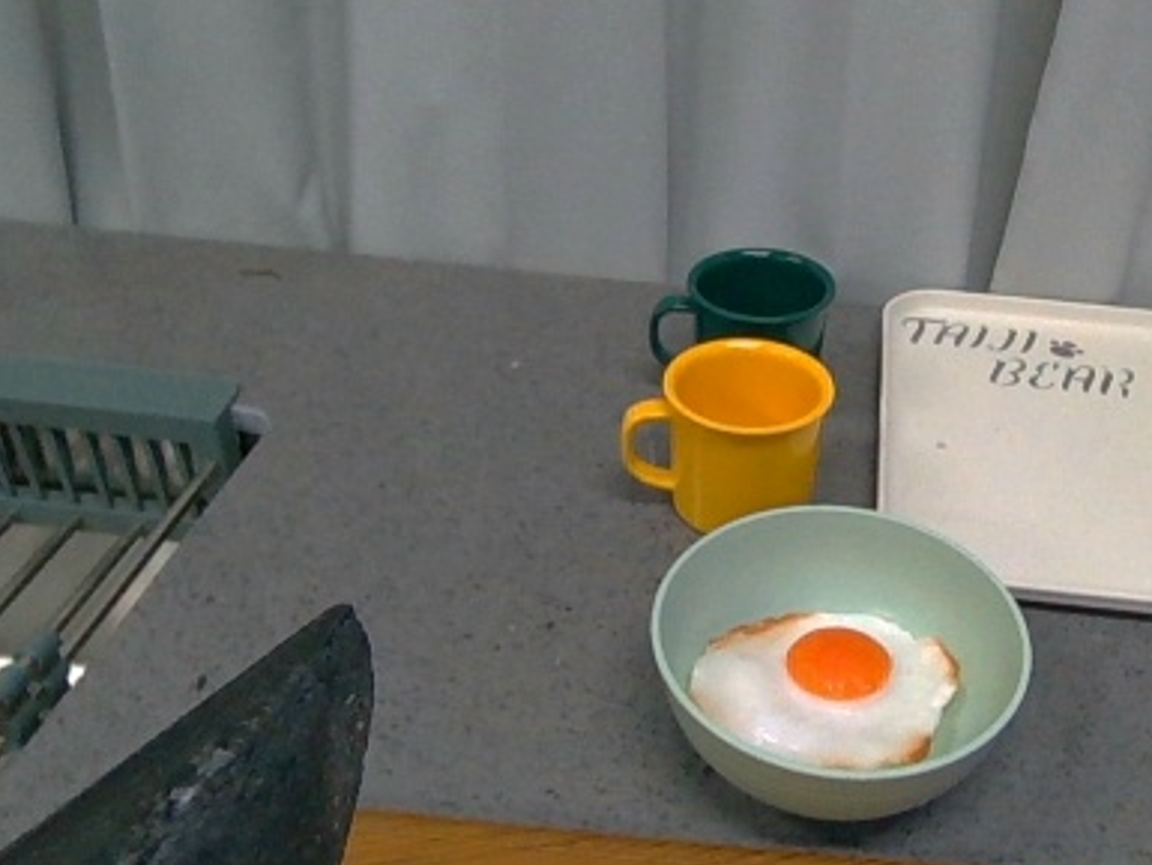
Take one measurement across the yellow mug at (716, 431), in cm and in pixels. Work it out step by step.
Physical size ≈ 8.7 cm
Edge pixels: (628, 412), (817, 454)
Apparent size = √((817 - 628)² + (454 - 412)²) = 194 px
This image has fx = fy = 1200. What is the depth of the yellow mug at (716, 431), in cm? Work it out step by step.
Depth = focal length · physical size / apparent size = 1200 · 8.7 / 194 = 53.8 cm
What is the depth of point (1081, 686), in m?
0.491
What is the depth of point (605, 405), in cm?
64.8
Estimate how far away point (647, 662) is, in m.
0.487
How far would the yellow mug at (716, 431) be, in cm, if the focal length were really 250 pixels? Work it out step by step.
Depth = focal length · physical size / apparent size = 250 · 8.7 / 194 = 11.2 cm
